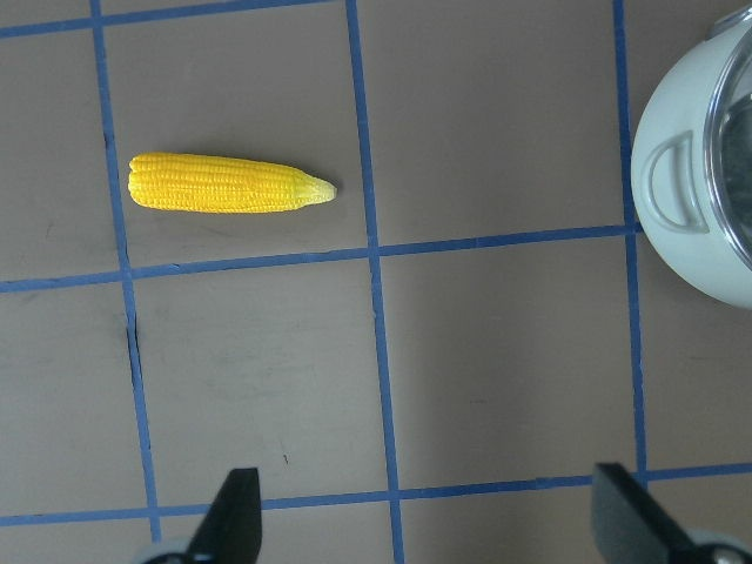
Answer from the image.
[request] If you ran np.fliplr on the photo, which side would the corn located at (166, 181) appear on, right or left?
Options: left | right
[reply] right
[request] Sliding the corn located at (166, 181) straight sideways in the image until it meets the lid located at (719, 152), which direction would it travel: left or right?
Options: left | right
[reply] right
